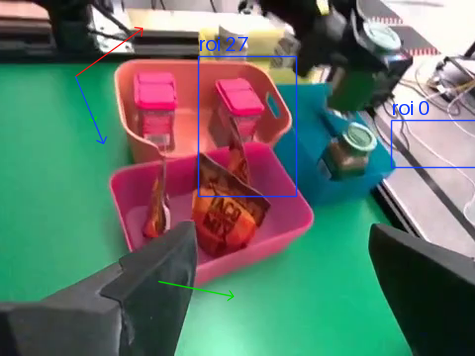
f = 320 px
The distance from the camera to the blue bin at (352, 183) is 41.2 centimetres.
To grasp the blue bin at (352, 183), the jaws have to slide right.
